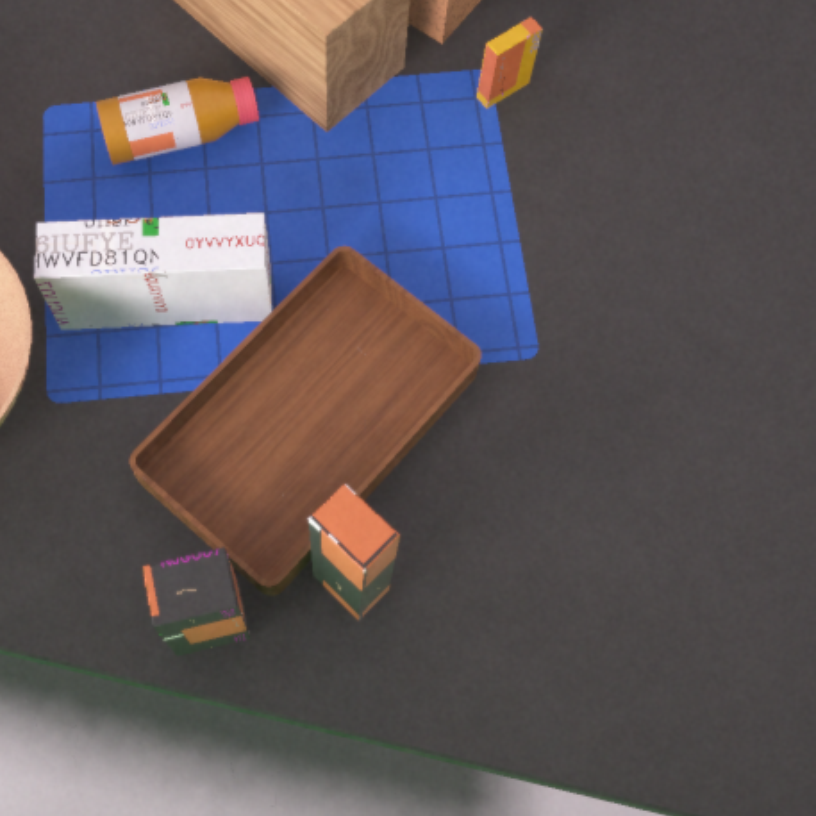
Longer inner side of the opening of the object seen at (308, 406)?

0.192 m.

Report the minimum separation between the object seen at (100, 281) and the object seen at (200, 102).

0.076 m.

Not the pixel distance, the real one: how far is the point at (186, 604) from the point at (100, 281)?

0.212 m.

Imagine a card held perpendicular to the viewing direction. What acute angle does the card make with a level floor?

21 deg.

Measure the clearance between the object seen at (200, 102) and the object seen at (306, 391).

0.116 m.

